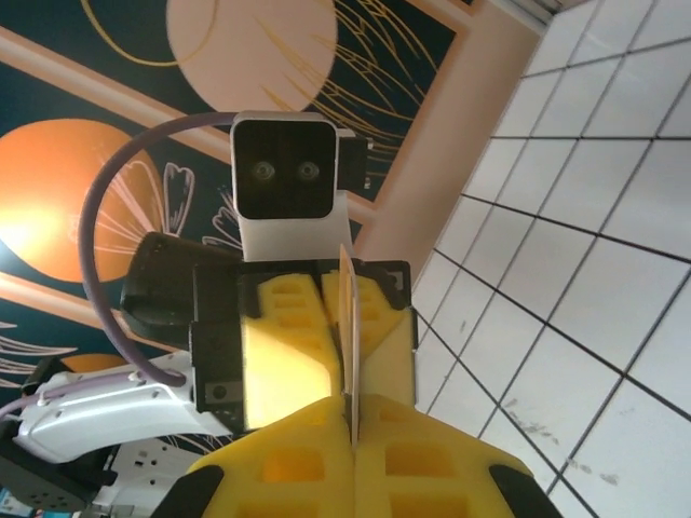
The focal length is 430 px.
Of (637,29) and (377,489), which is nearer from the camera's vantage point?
(377,489)

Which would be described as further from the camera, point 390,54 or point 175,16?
point 390,54

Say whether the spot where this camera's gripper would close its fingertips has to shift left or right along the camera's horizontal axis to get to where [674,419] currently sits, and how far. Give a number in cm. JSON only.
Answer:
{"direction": "right", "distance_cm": 22.6}

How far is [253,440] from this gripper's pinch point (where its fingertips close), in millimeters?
29

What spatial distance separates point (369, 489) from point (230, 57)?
70.1cm

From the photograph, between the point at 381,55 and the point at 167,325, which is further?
the point at 381,55

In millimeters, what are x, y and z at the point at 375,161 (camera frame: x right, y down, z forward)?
(51, -174, 725)

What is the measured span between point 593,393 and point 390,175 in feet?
1.573

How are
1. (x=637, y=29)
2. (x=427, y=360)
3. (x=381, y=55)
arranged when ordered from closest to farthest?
(x=637, y=29), (x=427, y=360), (x=381, y=55)

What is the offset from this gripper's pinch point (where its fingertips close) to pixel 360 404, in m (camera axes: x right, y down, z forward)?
(0.001, -0.006, -0.008)

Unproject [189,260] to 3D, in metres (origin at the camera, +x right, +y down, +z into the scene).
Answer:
(-0.091, -0.002, 0.250)

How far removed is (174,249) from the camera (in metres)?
0.251

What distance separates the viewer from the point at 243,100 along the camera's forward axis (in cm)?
66.3

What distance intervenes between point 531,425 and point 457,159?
481 mm

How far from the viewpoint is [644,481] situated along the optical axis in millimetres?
294

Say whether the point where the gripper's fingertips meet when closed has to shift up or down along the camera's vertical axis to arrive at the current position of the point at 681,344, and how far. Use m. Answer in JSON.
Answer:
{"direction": "down", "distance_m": 0.024}

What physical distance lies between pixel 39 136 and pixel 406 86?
1.857 feet

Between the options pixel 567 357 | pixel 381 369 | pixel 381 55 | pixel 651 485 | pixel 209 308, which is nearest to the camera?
pixel 381 369

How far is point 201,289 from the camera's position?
0.177m

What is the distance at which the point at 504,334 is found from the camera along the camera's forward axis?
48.0 cm

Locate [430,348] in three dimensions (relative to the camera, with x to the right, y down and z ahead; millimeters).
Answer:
(122, 121, 610)

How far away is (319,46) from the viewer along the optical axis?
2.167 ft

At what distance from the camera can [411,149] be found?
0.728 metres

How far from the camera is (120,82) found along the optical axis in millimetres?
621

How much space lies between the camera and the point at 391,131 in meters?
0.715

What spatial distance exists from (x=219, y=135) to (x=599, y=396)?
604 millimetres

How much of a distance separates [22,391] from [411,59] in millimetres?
673
